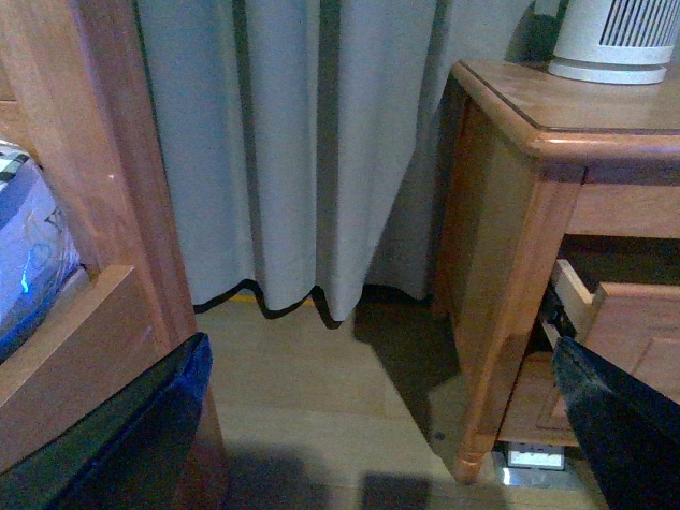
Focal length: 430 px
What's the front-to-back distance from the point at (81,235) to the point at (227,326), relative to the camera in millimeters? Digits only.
543
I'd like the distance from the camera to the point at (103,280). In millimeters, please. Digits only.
333
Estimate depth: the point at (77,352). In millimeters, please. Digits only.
285
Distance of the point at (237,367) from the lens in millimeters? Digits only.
783
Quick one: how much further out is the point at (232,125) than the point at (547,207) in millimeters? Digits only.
360
